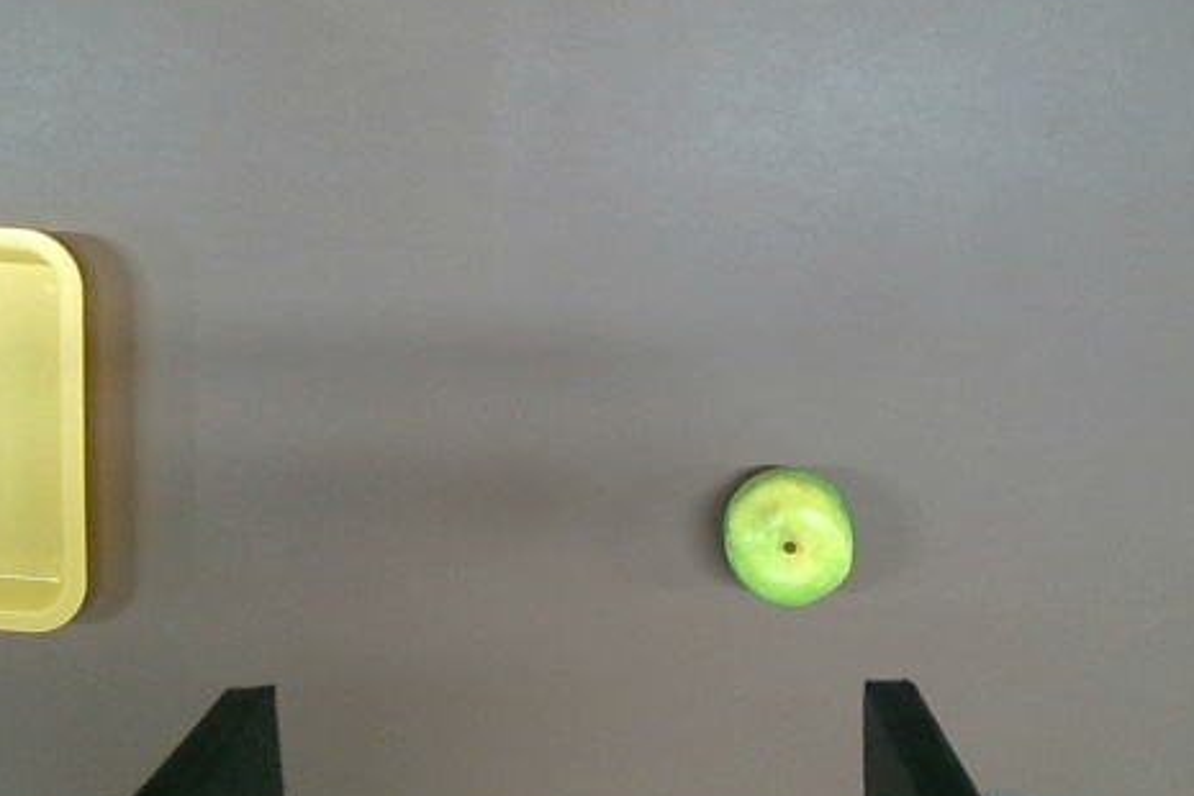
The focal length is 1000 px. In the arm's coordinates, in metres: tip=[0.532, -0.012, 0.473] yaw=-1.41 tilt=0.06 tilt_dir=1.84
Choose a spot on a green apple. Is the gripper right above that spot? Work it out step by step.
Green apple: pixel (789, 535)
Going straight down, the gripper lands at: (654, 342)
Error right in the image ≈ 0.081 m
Error up in the image ≈ -0.109 m
Image right, in the arm's axes = (cos(yaw), sin(yaw)) = (cos(-1.41), sin(-1.41)) = (0.160, -0.987)
Image up, in the arm's axes = (-sin(yaw), cos(yaw)) = (0.987, 0.160)
Move = error right · image right + error up · image up = 0.081 · (0.160, -0.987) + (-0.109) · (0.987, 0.160) = (-0.095, -0.097) m
Goal = tip + move = (0.532, -0.012) + (-0.095, -0.097) = (0.437, -0.109) m
Length of the move = √((-0.095)² + (-0.097)²) = 0.136 m
Lined up (within 0.02 m)? 0.136 ≥ 0.02, so no
